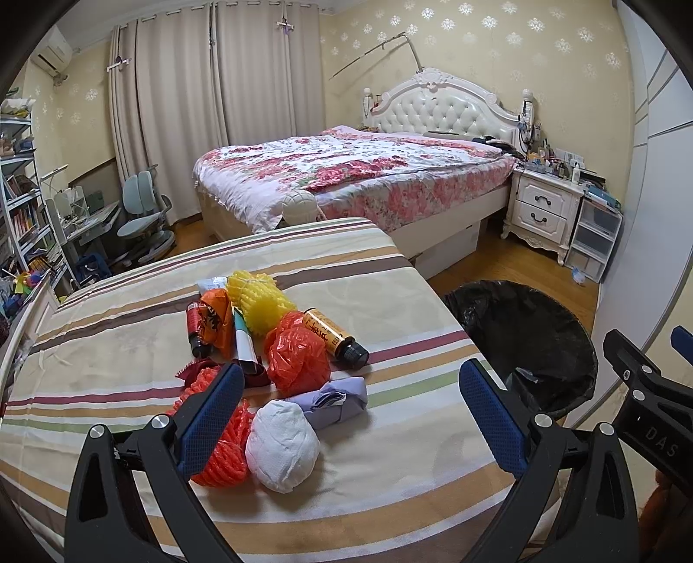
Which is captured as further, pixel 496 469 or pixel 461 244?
pixel 461 244

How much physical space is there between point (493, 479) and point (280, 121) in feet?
10.866

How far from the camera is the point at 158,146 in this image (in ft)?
5.943

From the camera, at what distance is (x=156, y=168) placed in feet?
6.200

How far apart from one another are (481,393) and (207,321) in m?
0.222

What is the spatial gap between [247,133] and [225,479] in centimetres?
309.1

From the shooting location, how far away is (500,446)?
0.222ft

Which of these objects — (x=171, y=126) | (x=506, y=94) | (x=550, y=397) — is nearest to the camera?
(x=550, y=397)

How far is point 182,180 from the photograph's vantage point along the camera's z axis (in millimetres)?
2177

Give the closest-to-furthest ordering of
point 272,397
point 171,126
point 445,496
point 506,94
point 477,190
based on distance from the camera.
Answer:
point 445,496, point 272,397, point 477,190, point 506,94, point 171,126

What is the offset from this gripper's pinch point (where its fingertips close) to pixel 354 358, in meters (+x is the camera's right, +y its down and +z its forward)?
(0.004, 0.019, 0.079)

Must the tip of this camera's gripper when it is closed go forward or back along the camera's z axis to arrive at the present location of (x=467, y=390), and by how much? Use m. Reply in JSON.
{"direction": "back", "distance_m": 0.029}

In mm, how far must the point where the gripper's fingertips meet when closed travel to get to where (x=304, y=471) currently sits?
78

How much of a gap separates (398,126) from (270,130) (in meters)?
1.426

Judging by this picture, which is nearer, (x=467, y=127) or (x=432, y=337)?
(x=432, y=337)

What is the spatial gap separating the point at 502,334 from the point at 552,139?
203.6cm

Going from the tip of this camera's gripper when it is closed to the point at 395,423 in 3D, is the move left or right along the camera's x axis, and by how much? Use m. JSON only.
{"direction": "right", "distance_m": 0.033}

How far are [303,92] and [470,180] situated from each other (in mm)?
2564

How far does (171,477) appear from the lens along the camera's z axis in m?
0.042

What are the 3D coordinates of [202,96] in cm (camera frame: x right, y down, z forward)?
(-149.7, -197.1, 182.1)

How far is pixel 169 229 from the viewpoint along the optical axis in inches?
88.50

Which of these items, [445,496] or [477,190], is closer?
[445,496]

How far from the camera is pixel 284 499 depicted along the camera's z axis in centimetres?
13.0

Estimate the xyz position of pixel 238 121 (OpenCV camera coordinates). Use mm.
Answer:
(-1190, -1812, 2235)

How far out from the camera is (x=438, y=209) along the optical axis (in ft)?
3.516

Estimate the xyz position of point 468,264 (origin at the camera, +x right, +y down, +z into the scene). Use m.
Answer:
(0.710, -0.162, 1.474)

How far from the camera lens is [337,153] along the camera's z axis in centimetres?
116.9
